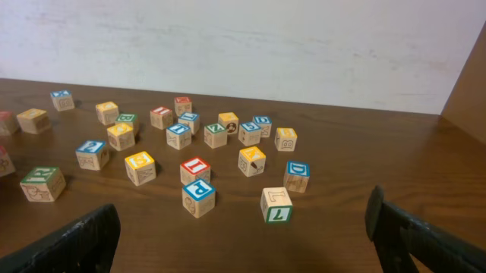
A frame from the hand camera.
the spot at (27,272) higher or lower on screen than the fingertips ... lower
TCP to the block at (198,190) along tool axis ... 0.17 metres
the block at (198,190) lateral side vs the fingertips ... left
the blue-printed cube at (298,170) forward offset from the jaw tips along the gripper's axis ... 0.22 metres
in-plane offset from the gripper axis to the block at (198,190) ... 0.05 metres to the left; 0.11 metres down
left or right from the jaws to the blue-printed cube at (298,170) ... right
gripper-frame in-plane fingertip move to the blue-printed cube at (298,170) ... 0.08 metres to the right; 0.12 metres down
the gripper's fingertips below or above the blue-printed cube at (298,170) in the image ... below
